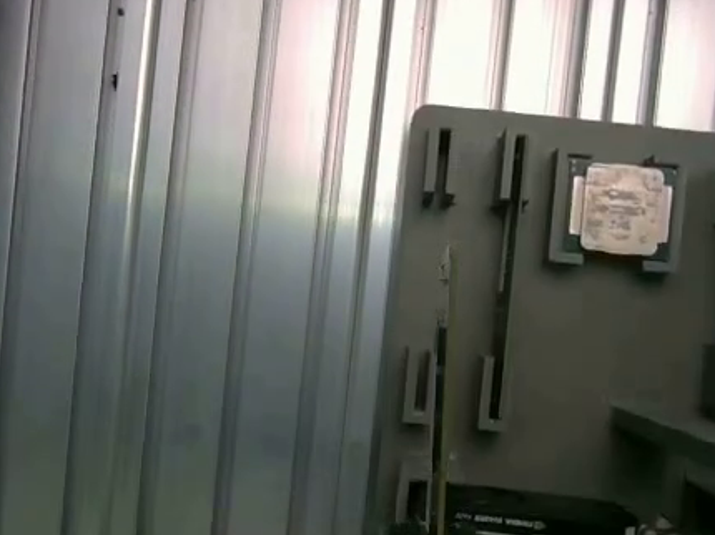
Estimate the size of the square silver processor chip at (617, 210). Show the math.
Real size ≈ 5.0 cm
Opposite edges: (571, 210), (670, 210)
Size in the image = 670 - 571 = 99 px
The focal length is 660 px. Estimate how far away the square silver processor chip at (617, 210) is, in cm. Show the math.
Depth = focal length × real size / size in the image = 660 × 5.0 / 99 = 33.3 cm
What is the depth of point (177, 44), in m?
0.337
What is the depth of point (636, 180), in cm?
32.0
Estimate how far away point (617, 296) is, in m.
0.334
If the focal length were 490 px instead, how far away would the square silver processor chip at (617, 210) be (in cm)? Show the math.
Depth = focal length × real size / size in the image = 490 × 5.0 / 99 = 24.7 cm
